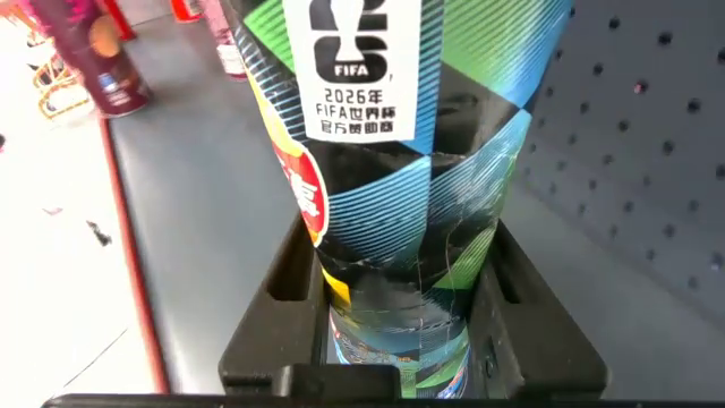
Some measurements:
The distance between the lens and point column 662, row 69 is seven inches.
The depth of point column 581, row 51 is nine inches.
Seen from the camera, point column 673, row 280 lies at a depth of nine inches.
